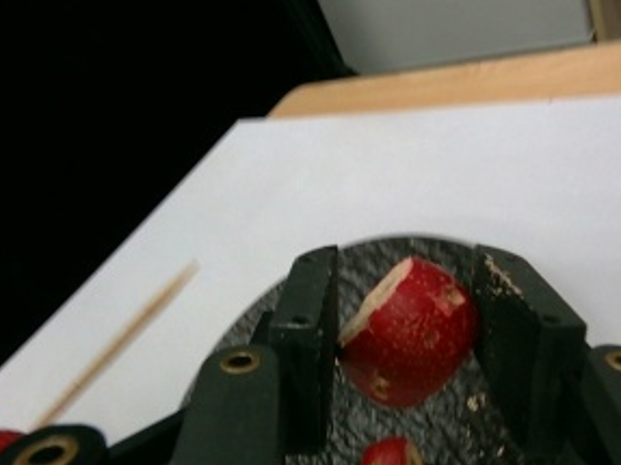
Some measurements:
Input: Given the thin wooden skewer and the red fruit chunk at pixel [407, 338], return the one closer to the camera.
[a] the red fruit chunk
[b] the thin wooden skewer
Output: [a]
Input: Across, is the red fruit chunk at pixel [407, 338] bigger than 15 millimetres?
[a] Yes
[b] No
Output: [a]
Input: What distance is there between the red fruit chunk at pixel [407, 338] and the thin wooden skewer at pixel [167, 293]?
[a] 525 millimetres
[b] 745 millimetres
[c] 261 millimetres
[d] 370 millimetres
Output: [d]
